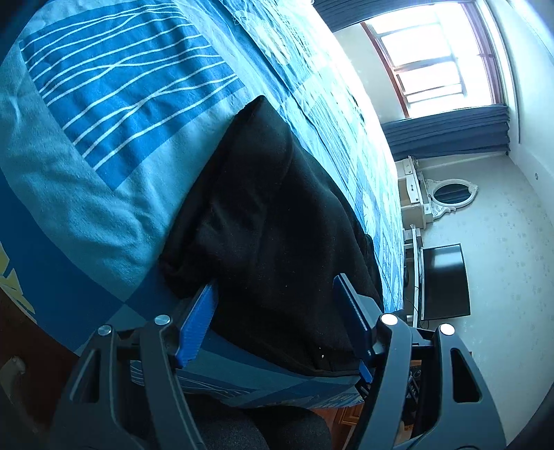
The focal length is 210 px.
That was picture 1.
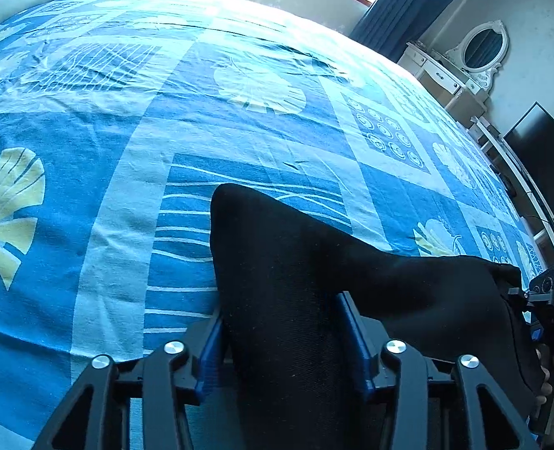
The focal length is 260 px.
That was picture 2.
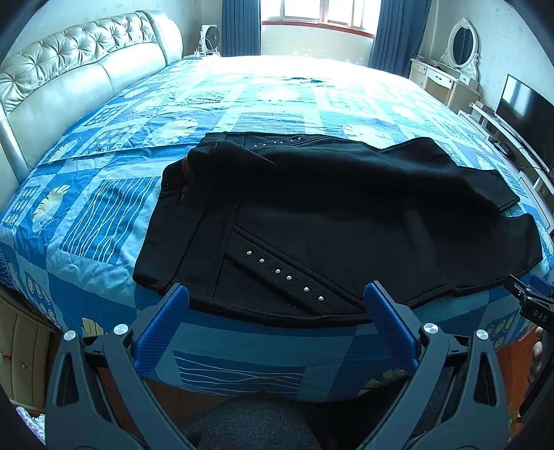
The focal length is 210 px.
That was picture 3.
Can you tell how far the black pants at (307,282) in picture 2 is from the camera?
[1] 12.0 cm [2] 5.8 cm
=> 1
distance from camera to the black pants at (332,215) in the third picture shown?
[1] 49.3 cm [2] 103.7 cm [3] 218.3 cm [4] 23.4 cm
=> 4
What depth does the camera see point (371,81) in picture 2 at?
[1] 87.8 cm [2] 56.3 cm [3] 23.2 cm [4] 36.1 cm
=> 2
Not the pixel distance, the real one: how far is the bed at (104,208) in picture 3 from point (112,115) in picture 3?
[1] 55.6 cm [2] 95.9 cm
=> 1
